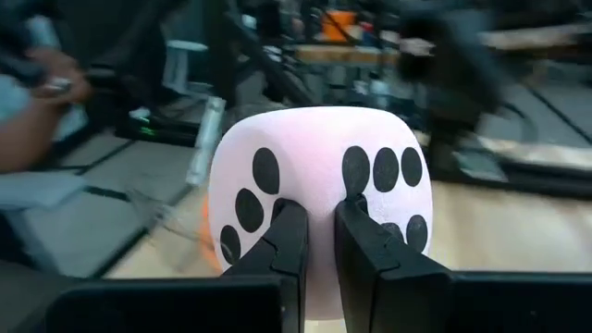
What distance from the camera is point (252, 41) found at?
0.46 m

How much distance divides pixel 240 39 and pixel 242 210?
0.40 meters

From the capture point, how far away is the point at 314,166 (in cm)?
9.6

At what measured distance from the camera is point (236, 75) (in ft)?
1.61

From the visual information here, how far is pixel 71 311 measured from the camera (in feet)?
0.11

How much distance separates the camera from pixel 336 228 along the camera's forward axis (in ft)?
0.30

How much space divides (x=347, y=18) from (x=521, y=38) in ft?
5.09

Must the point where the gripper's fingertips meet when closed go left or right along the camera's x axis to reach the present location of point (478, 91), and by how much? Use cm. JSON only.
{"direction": "right", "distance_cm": 10.8}

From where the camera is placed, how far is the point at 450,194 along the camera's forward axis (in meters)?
0.44

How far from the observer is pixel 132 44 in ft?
1.86

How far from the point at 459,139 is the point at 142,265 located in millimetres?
450

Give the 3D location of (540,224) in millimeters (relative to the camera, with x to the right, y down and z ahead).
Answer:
(316, 78, 382)

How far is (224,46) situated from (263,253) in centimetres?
46.1

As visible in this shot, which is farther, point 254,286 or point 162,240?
point 162,240

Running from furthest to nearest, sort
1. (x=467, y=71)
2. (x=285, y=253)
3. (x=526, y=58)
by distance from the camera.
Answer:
(x=526, y=58)
(x=467, y=71)
(x=285, y=253)

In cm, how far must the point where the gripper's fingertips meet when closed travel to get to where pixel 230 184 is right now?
4.0

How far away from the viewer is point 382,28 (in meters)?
1.47

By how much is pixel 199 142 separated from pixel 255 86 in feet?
0.43

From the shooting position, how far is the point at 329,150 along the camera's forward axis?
98 millimetres

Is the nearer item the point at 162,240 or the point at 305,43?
the point at 162,240

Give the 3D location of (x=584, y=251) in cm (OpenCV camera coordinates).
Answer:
(33.3, 10.1, 34.3)

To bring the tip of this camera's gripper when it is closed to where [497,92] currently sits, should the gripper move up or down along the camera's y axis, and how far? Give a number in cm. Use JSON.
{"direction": "up", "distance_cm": 6.0}

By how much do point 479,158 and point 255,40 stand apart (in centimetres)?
39.9

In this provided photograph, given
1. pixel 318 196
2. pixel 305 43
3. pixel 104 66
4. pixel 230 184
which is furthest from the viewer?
pixel 305 43

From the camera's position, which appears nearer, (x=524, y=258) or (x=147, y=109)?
(x=524, y=258)

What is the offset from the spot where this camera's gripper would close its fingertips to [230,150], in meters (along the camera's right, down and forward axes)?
(-0.036, -0.024, 0.012)

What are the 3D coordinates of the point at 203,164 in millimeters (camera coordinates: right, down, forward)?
(-146, 1, 485)
